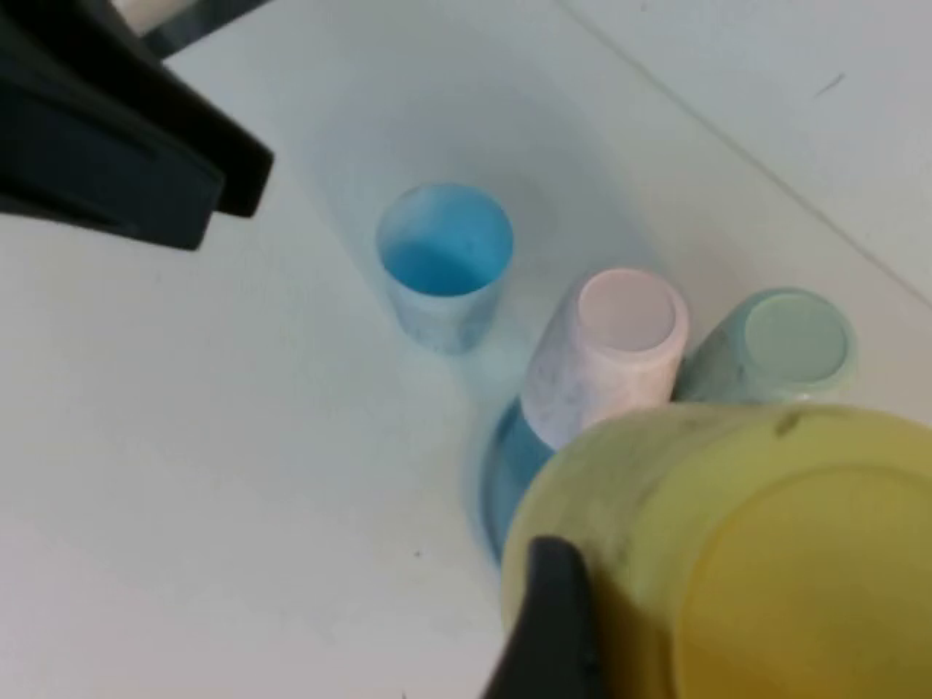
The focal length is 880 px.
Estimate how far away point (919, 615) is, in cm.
10.9
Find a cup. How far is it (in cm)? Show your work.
Location: (444, 241)
Edge pixels: (417, 339), (461, 185)
Size in the image = sqrt((461 - 417)^2 + (339 - 185)^2) = 160 px
Real size: about 9.9 cm
Depth = focal length * real size / size in the image = 880 * 9.9 / 160 = 54.5 cm
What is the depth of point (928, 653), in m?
0.108
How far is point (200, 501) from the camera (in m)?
0.514
